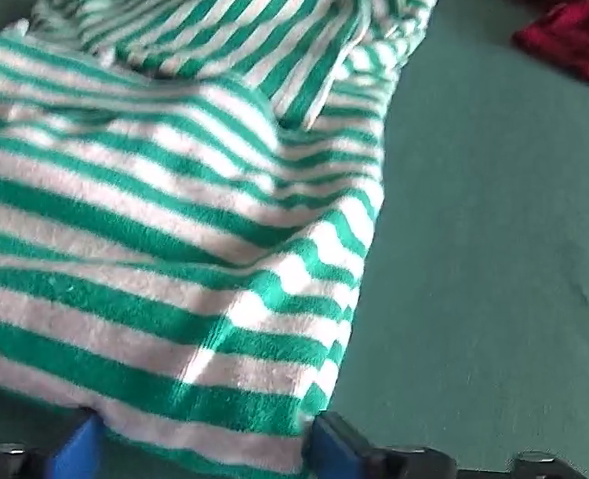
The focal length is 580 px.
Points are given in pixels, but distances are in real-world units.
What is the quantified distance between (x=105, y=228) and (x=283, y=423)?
8.8cm

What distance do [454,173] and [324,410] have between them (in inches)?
7.53

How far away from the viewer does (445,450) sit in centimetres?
17.6

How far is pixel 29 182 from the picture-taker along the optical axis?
189 millimetres

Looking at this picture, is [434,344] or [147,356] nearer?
[147,356]

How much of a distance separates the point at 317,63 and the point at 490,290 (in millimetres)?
156

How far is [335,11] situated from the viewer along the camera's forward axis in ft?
1.288

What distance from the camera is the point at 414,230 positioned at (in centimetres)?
25.8

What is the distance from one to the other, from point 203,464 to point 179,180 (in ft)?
0.335

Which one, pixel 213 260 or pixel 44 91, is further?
pixel 44 91

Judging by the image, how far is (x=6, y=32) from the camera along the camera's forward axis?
274mm

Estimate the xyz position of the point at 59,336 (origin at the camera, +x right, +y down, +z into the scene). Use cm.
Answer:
(-6.4, 2.6, 15.1)

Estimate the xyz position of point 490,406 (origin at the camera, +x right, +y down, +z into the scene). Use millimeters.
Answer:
(69, 56, 191)

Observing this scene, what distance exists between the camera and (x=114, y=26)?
0.335 meters

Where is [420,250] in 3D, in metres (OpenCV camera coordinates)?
(0.054, 0.004, 0.248)

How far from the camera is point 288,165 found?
9.50 inches

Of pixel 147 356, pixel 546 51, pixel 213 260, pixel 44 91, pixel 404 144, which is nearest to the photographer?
pixel 147 356

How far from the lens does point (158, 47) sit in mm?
307

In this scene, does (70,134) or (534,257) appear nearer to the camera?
(70,134)

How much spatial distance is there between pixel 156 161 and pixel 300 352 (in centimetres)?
9.6

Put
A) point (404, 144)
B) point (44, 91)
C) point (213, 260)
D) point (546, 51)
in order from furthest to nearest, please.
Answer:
point (546, 51) > point (404, 144) > point (44, 91) > point (213, 260)

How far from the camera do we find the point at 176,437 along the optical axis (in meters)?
0.143

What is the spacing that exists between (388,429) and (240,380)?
0.199ft
